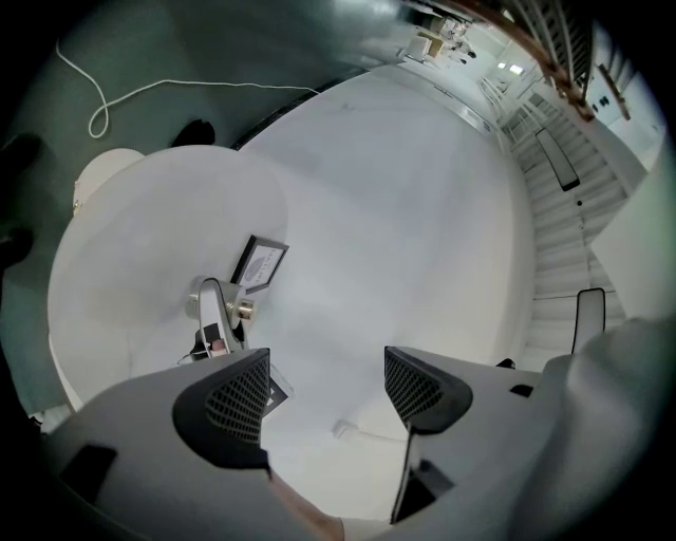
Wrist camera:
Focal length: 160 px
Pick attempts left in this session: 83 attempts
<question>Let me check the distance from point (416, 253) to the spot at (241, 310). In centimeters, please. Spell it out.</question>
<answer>Seventy-five centimetres.</answer>
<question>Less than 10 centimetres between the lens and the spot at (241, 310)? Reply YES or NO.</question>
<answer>NO.</answer>
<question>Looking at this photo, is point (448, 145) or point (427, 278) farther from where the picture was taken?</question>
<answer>Point (448, 145).</answer>
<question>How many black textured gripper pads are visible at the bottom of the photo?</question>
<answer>There are two black textured gripper pads.</answer>
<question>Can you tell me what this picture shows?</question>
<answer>A wide fisheye view looks past two gripper jaws at a white surface with a silver-grey object and a small dark-framed item on it, with a green floor and a white cord off to one side.</answer>
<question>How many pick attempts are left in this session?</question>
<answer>There are 83 attempts left.</answer>
